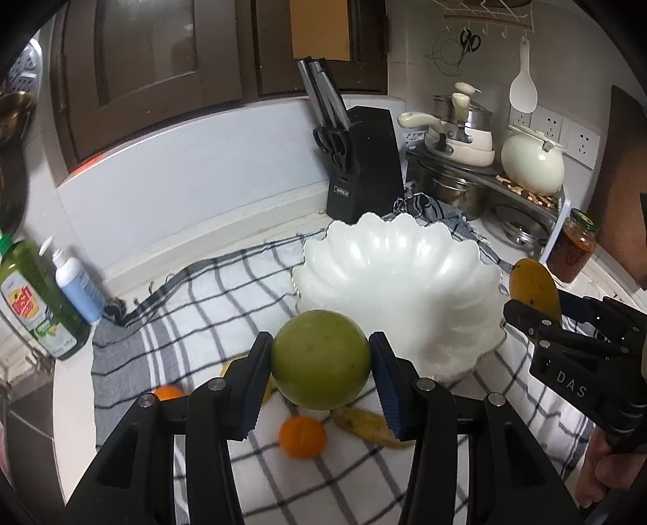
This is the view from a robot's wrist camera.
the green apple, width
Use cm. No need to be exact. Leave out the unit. 4
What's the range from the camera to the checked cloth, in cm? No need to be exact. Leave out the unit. 34
